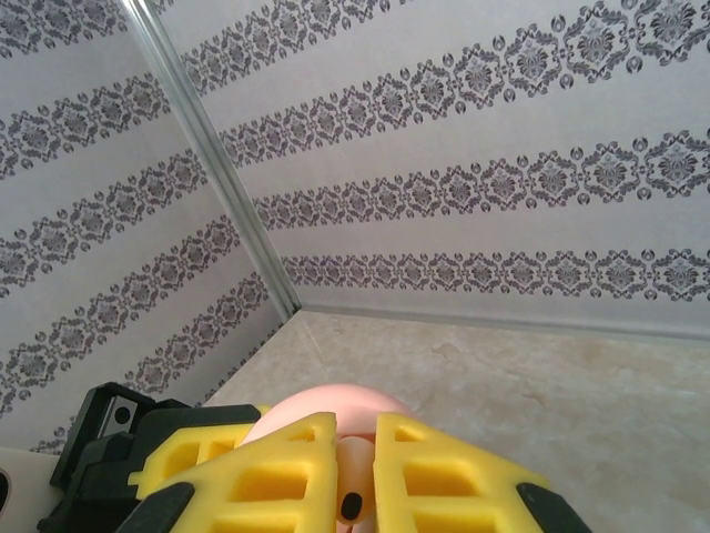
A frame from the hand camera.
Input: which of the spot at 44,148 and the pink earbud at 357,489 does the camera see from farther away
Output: spot at 44,148
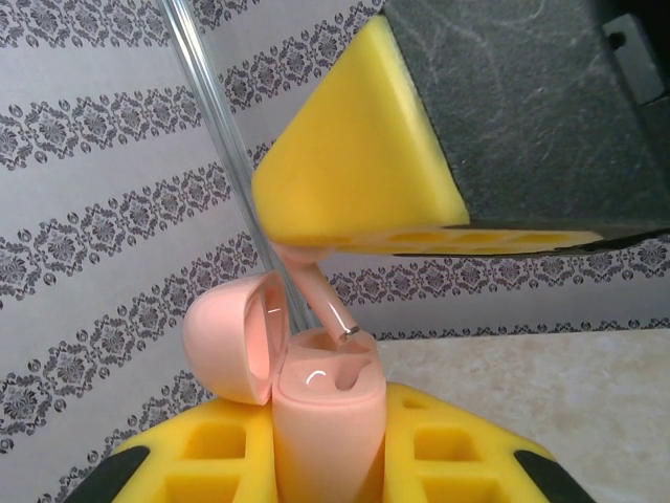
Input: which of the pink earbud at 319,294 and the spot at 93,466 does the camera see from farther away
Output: spot at 93,466
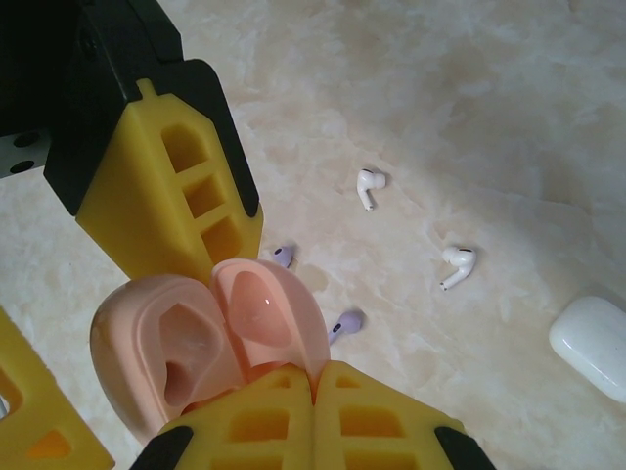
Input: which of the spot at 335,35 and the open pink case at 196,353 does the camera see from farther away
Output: spot at 335,35
